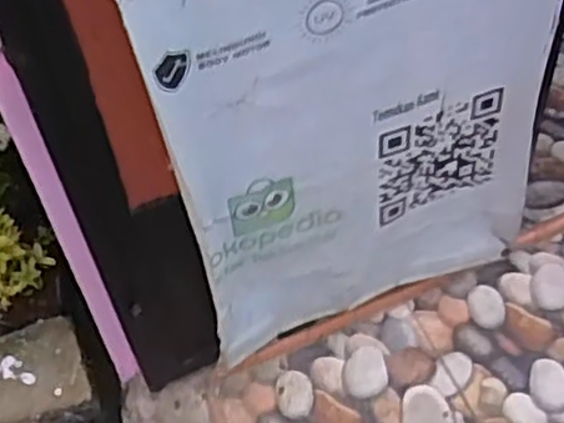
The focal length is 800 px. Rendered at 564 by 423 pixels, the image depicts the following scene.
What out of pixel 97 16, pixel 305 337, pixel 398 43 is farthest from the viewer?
pixel 305 337

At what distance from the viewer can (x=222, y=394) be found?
1.426 meters

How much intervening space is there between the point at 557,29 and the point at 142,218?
24.05 inches

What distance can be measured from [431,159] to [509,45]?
0.682 ft

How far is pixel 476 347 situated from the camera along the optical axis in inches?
58.62

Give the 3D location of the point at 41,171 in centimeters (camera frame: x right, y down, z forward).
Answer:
(-29.7, -5.0, 97.2)

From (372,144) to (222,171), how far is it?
0.227m

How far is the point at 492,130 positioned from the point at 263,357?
1.865 feet

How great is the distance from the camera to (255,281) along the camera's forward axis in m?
1.266

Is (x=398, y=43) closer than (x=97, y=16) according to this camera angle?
No

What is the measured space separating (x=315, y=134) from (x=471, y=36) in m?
0.239

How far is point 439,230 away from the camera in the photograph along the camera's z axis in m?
1.364

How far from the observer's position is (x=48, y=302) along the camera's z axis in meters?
1.572

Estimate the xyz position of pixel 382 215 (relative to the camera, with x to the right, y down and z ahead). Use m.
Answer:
(0.158, 0.006, 1.273)

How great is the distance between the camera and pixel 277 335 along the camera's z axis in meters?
1.416

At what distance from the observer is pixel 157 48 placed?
2.874 feet

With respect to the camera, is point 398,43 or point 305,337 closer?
point 398,43

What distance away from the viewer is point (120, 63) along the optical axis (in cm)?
86.7

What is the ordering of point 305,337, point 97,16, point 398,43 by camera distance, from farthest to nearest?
point 305,337 → point 398,43 → point 97,16

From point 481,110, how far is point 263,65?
15.39 inches

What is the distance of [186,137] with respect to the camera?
3.263ft

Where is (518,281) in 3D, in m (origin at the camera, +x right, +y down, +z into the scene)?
(0.447, 0.132, 1.544)
